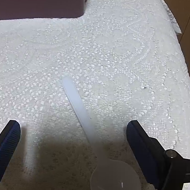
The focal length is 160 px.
range to the surface at (86,16) - 220 mm
farther target (the white plastic ladle near (99,150), the surface at (42,84)) - The surface at (42,84)
closest to lens, the surface at (116,122) or the surface at (20,57) - The surface at (116,122)
depth gap the surface at (38,63) vs the surface at (54,157) - 49 mm
the surface at (118,49) distance to camera - 184 mm
the white plastic ladle near (99,150) / the surface at (54,157) distance - 37 mm
the surface at (38,63) ↔ the surface at (116,122) distance - 106 mm
